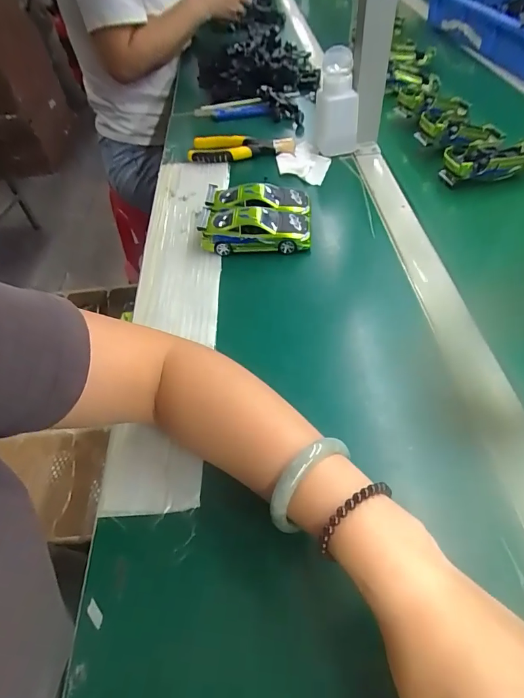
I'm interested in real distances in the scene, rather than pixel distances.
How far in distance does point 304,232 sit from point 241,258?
8.1cm

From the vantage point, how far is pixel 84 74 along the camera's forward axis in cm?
98.6

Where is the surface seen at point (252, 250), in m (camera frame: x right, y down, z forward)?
(-0.011, -0.117, 0.487)

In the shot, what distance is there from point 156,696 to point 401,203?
539mm

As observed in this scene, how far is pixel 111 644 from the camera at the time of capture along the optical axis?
0.26 meters

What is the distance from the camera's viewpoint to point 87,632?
260 mm

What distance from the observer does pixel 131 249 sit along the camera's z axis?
1.49m

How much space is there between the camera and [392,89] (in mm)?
779

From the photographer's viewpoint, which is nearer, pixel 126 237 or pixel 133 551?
pixel 133 551

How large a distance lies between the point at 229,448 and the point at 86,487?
1.287 ft

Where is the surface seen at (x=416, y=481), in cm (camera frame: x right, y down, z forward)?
(11.5, 9.9, 30.6)

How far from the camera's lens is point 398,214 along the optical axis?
1.722 feet

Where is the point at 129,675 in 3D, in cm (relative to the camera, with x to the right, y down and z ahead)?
(-7.9, 19.6, 24.5)

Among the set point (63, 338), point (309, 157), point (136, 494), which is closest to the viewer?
point (63, 338)

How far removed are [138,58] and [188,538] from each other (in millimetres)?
999

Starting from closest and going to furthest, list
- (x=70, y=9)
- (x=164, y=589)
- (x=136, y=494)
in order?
(x=164, y=589), (x=136, y=494), (x=70, y=9)

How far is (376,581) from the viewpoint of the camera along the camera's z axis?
0.20 m

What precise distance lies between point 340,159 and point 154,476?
523 mm

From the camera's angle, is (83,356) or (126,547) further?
(126,547)

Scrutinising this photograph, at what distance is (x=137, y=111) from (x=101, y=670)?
110.8 cm

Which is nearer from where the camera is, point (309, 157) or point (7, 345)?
point (7, 345)

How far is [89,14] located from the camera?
0.85 meters

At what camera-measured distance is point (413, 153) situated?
65.4 centimetres
